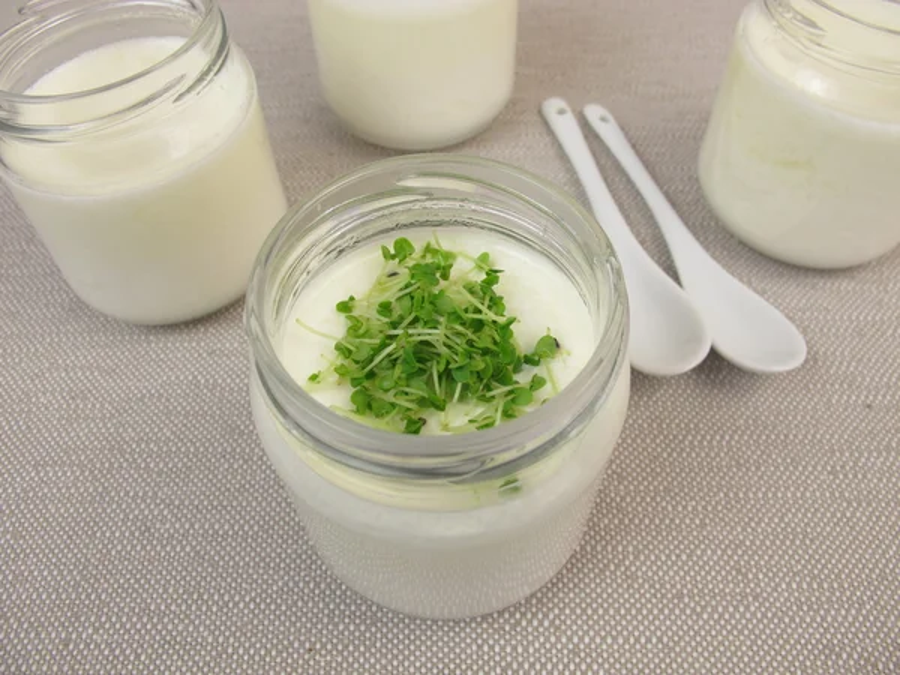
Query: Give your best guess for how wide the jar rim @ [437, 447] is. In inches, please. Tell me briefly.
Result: The true width of the jar rim @ [437, 447] is 2.7 inches.
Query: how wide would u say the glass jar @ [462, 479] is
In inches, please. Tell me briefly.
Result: The estimated width of the glass jar @ [462, 479] is 2.9 inches.
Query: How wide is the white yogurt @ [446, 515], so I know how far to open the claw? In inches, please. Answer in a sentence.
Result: The width across the white yogurt @ [446, 515] works out to 2.7 inches.
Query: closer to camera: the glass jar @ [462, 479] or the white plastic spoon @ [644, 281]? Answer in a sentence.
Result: Checking the glass jar @ [462, 479] against the white plastic spoon @ [644, 281], the one with less depth is the glass jar.
